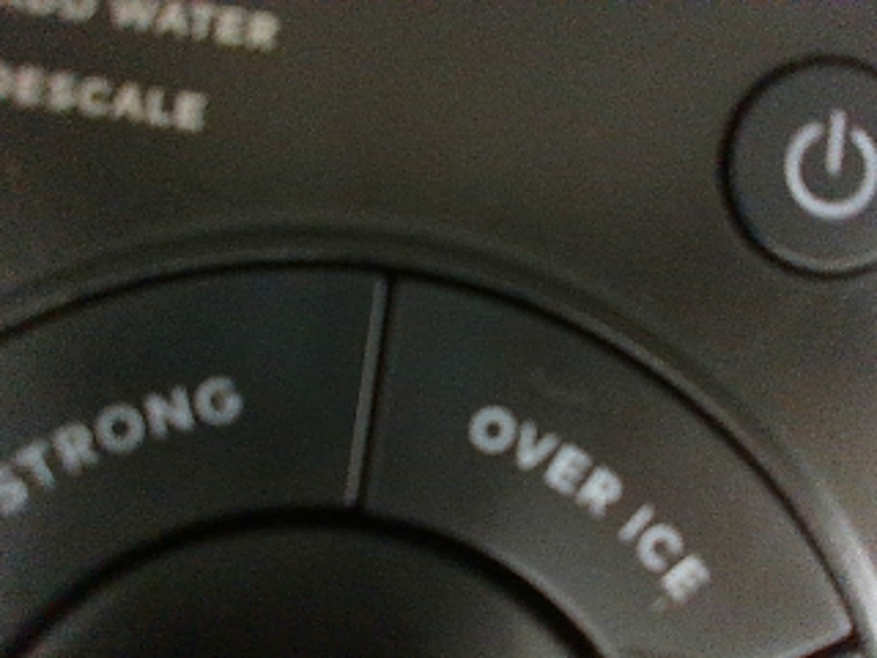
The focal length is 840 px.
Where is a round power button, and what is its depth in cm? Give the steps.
Position in the image: (812, 171)
Edges: (803, 72), (803, 261)
Apparent span = 261 - 72 = 189 px
Real span ≈ 1.1 cm
Distance = focal length · real span / apparent span = 840 · 1.1 / 189 = 4.9 cm
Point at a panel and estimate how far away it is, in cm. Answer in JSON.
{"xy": [412, 165], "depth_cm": 4.5}
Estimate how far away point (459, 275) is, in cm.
4.5
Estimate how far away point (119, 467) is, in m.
0.043
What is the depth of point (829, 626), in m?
0.047
